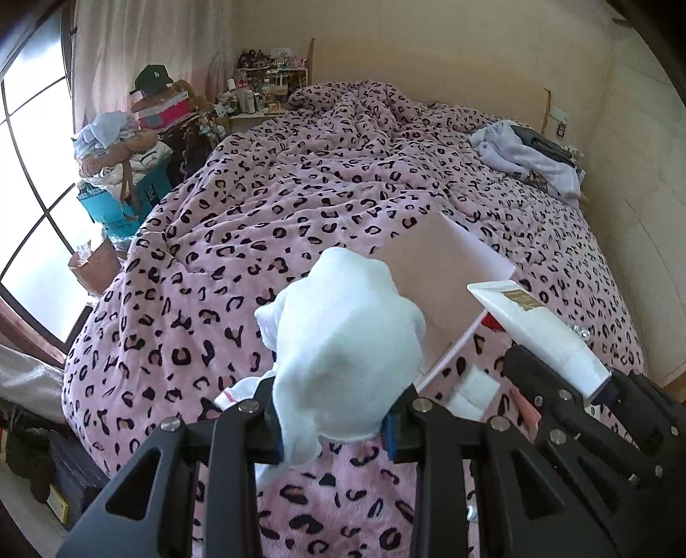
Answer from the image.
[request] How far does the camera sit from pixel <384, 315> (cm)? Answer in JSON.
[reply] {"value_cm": 8.1}
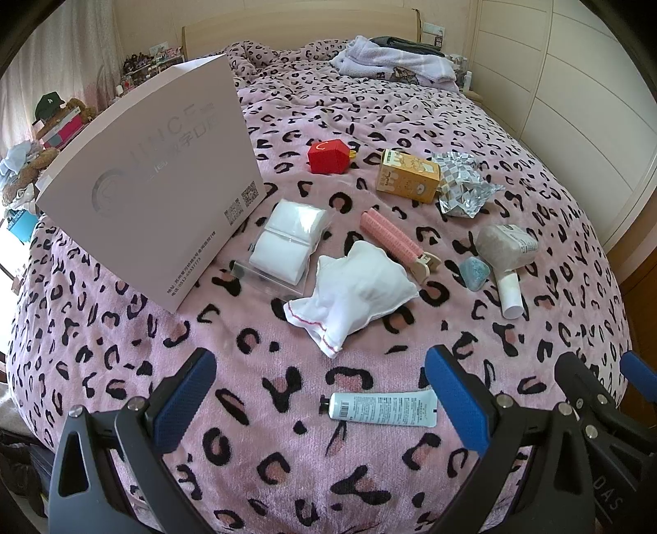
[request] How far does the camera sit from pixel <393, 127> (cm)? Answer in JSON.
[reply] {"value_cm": 46.2}
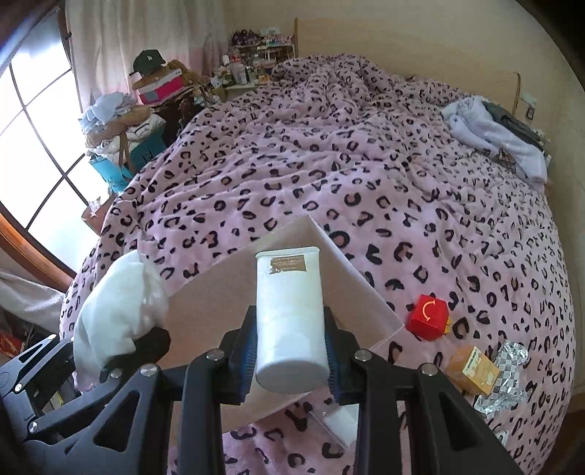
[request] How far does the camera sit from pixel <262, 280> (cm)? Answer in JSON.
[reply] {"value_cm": 12.1}
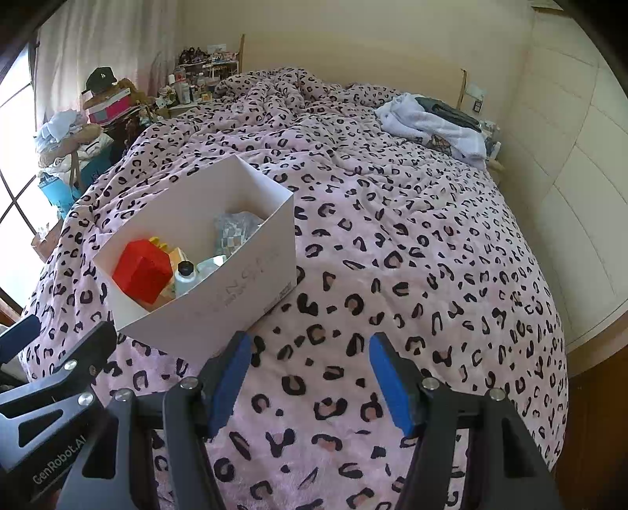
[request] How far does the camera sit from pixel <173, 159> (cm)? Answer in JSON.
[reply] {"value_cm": 62.4}
